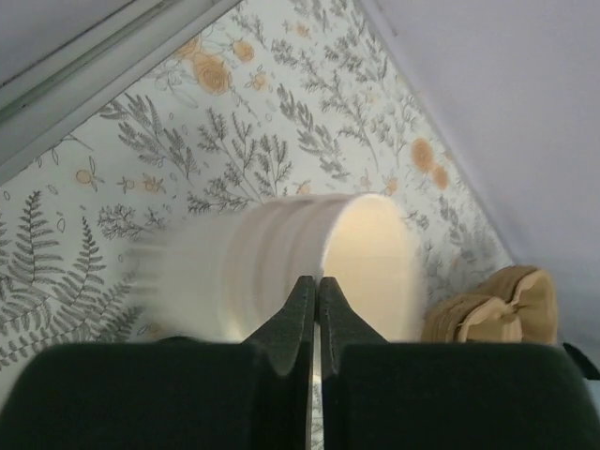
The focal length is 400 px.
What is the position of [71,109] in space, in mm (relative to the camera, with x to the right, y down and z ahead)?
(-146, -74, 267)

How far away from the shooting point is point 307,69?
1.230 feet

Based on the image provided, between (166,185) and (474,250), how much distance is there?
1.295 feet

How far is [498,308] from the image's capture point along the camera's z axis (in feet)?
1.307

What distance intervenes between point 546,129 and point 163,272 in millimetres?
405

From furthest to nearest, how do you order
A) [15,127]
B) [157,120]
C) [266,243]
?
1. [157,120]
2. [15,127]
3. [266,243]

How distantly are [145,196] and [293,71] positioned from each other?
0.572 feet

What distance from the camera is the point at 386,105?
431 mm

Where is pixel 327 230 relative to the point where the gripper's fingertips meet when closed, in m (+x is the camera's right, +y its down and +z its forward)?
(0.003, -0.018, 0.004)

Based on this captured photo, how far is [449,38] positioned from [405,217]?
19.0 cm

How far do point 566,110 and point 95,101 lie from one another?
42.0cm

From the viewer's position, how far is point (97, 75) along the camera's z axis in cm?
27.8

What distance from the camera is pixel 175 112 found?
0.993 ft

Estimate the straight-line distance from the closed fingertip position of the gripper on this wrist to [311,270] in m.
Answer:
0.005

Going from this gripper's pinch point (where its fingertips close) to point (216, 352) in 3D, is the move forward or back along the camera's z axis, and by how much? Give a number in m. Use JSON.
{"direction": "back", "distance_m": 0.114}

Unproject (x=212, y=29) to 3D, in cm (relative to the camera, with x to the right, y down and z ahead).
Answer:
(-6.9, -15.4, 32.4)

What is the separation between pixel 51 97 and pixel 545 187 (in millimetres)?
503

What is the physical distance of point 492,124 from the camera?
0.449 metres

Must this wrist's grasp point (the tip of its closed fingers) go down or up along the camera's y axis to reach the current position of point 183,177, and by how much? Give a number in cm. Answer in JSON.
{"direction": "up", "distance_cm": 5.5}

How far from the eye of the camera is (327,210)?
167 mm

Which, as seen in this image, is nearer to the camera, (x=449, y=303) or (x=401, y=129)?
(x=449, y=303)

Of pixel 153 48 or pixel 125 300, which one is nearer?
pixel 125 300

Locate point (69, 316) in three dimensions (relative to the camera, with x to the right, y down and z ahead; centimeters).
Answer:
(-14.3, 5.7, 25.8)

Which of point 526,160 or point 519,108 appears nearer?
point 519,108

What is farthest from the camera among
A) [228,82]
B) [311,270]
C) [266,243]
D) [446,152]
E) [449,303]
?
[446,152]

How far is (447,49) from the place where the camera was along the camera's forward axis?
0.414 meters

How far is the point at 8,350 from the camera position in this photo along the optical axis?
0.240m
